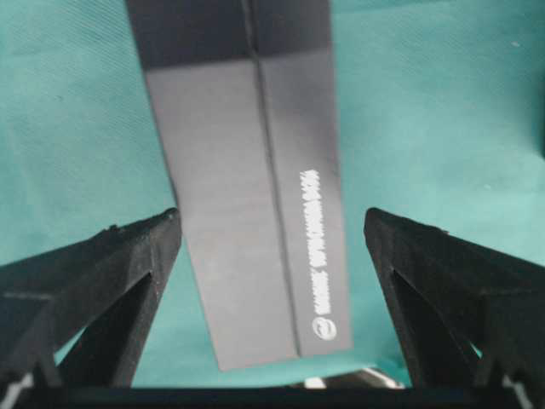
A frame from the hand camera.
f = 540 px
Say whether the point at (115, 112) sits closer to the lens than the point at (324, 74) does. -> No
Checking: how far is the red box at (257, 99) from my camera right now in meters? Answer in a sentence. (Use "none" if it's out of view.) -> none
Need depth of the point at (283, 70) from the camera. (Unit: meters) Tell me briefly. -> Roughly 0.141 m.
